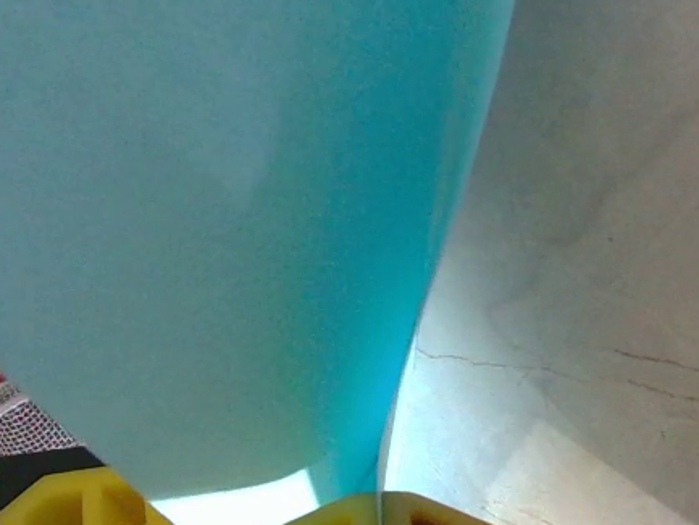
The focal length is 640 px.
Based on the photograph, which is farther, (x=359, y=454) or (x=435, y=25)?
(x=359, y=454)

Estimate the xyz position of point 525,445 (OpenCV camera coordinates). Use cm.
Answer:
(2.9, 3.0, 10.1)

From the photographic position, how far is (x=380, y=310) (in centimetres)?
8.6

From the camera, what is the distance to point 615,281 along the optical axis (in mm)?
79

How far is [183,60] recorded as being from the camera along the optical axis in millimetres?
71

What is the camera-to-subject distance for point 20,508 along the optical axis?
0.116 metres

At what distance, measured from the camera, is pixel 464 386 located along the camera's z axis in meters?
0.107

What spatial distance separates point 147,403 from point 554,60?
0.071 metres

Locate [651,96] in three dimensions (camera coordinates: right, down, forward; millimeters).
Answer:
(33, -18, 68)

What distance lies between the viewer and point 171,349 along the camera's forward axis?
86mm

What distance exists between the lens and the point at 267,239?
7.9cm

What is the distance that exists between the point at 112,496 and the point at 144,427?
3.6cm

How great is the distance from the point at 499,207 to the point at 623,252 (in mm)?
18

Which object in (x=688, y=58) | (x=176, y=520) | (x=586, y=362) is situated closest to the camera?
(x=688, y=58)

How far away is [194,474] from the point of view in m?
0.101

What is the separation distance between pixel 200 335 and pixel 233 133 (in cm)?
2.8

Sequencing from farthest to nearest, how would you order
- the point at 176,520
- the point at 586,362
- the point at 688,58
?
1. the point at 176,520
2. the point at 586,362
3. the point at 688,58

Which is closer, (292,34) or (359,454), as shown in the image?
(292,34)

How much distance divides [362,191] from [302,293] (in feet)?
0.050

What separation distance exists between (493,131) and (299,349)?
39 millimetres

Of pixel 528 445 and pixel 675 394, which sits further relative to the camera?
pixel 528 445

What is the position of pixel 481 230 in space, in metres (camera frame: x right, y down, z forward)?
(0.019, -0.005, 0.092)

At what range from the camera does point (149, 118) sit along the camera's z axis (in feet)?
0.239
